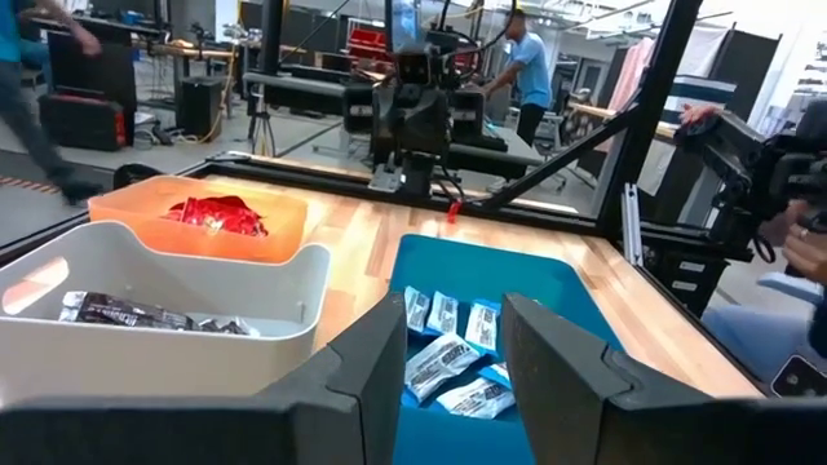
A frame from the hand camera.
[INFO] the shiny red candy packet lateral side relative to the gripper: left
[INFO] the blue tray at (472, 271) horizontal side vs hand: right
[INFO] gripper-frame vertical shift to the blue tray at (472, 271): down: 13.8 cm
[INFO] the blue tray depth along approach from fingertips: 32.2 cm
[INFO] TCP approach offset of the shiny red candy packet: 32.1 cm
